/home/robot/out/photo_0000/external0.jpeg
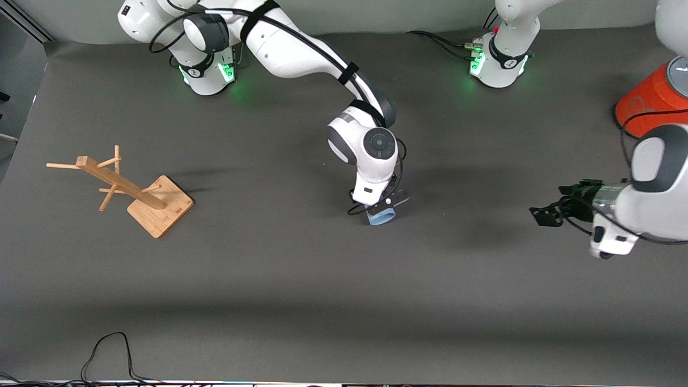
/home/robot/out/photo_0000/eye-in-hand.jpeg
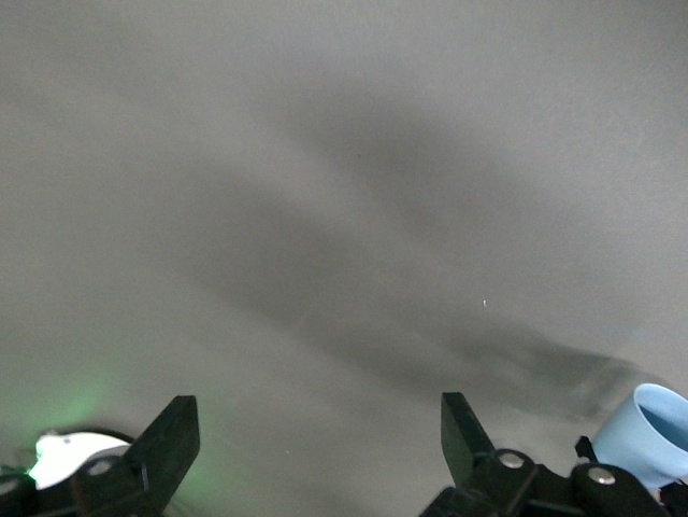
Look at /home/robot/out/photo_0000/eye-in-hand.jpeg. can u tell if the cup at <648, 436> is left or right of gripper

right

